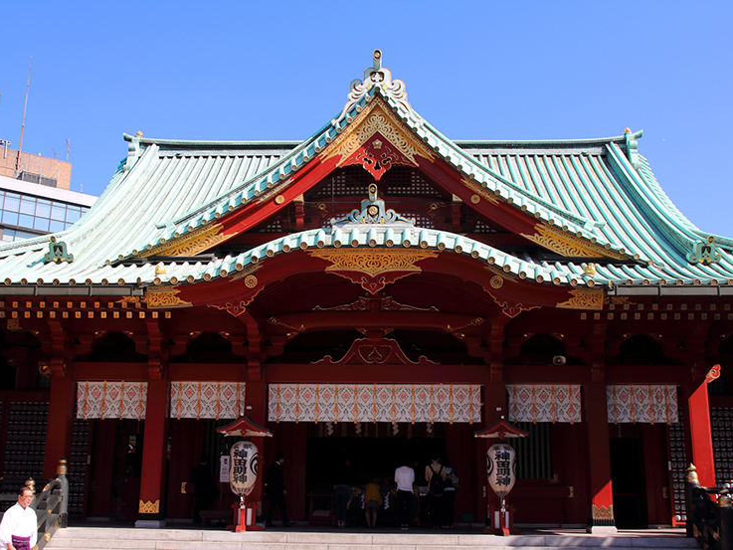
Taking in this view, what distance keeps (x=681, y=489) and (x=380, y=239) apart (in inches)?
276

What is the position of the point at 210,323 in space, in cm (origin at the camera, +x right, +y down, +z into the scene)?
(-253, 79, 1109)

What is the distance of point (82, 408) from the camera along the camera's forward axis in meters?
11.3

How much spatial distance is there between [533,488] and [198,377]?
19.5 feet

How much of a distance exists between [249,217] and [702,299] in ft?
23.1

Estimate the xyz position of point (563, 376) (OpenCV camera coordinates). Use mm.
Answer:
(3208, 1653, 11186)

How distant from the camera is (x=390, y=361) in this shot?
37.1ft

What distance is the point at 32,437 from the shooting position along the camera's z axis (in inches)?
501

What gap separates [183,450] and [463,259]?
639 centimetres

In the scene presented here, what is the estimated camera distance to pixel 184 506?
12.4 metres

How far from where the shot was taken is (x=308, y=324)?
1112cm

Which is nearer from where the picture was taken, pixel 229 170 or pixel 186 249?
pixel 186 249

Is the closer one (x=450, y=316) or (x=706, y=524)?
(x=706, y=524)

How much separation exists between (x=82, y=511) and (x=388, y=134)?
8607 mm

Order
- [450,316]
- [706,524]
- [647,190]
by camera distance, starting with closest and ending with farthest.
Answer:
[706,524] → [450,316] → [647,190]

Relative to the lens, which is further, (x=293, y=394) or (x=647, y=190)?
(x=647, y=190)

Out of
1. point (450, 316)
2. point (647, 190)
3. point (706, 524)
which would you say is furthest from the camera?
point (647, 190)

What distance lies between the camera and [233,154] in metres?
17.4

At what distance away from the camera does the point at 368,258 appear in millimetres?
9875

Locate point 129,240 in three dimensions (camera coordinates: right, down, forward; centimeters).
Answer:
(-453, -67, 1307)

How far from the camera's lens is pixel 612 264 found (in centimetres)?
1120

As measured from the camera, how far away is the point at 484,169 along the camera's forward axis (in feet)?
40.1

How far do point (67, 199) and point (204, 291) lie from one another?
42873mm
